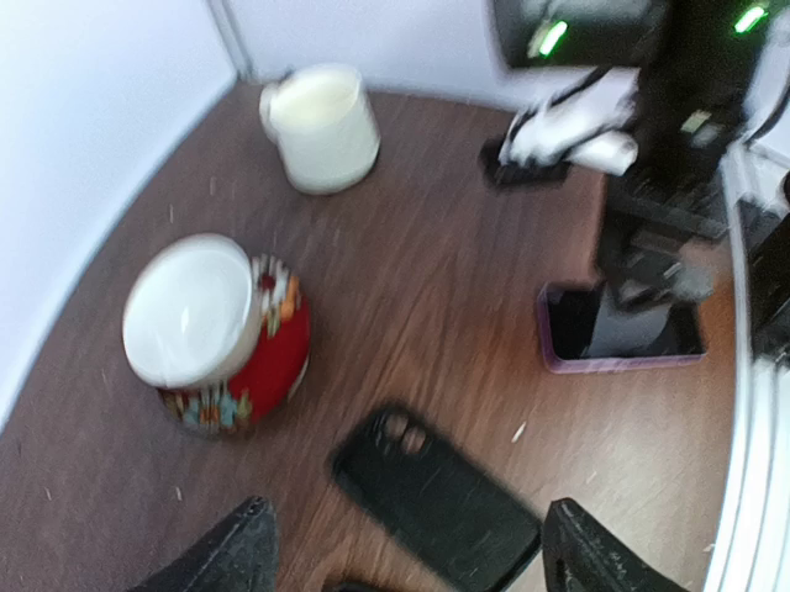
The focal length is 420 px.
[INFO] the black phone case seen at x=446, y=511 distance from fingertips (mm): 191
